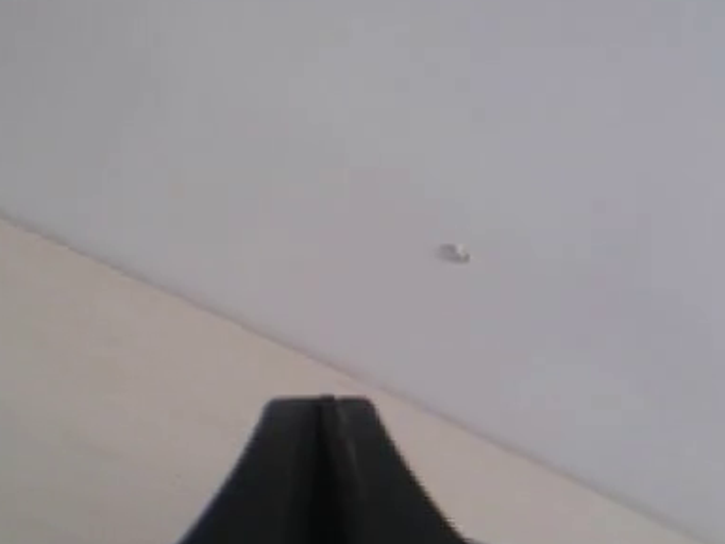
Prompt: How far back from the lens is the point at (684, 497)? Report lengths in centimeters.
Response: Estimated at 78.8 centimeters.

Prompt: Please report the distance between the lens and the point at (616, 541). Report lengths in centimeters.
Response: About 71.8 centimeters.

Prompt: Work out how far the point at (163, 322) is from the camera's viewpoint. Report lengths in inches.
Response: I'd say 25.8 inches.

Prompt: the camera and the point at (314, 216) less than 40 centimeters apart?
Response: no

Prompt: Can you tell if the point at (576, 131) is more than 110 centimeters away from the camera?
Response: no

